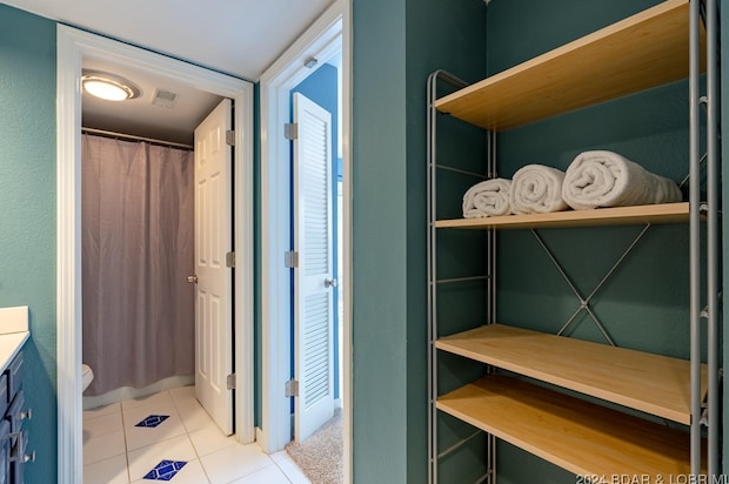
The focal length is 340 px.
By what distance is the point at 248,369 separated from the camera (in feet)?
6.61

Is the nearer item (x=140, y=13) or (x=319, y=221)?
(x=140, y=13)

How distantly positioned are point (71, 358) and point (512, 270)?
189cm

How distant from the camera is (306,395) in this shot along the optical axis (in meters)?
2.02

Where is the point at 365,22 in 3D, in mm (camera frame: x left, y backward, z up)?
(-4, -1263, 812)

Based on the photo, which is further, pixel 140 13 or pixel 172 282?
pixel 172 282

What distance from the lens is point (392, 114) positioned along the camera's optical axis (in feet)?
3.79

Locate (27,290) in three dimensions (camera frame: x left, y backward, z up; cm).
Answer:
(137, -139, -20)

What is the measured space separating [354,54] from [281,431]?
1.98 meters

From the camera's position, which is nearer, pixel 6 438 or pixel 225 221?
pixel 6 438

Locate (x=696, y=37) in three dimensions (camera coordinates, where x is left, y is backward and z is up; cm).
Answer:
(-61, -62, 38)

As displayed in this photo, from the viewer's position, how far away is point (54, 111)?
146cm

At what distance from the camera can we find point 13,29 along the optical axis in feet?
4.52

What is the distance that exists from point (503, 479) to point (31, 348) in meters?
1.97

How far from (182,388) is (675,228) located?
3268 mm

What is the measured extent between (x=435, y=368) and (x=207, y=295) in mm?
1810

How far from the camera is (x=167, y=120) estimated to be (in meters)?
2.66

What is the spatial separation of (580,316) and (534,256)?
0.25 m

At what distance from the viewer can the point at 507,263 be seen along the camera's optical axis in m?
1.34

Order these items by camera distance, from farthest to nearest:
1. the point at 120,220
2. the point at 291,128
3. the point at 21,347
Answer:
the point at 120,220, the point at 291,128, the point at 21,347

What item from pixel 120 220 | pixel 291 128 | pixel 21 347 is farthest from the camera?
pixel 120 220

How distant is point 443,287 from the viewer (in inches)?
47.2

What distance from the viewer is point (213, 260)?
2247 millimetres
